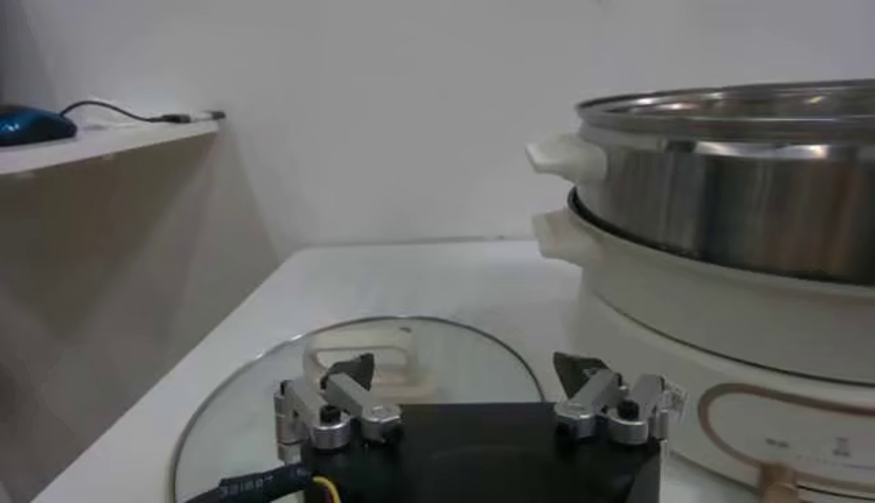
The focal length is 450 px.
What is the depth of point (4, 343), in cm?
82.6
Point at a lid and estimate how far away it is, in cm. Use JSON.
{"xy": [445, 364], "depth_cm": 41.2}
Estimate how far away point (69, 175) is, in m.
0.70
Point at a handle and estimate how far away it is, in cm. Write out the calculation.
Position in the image: (563, 156)
Edge pixels: (529, 159), (606, 159)
Size in pixels = 606 - 529 = 77 px
Physical size ≈ 4.9 cm
Distance = focal length × physical size / size in pixels = 450 × 4.9 / 77 = 28.6 cm
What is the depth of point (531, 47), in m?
0.60
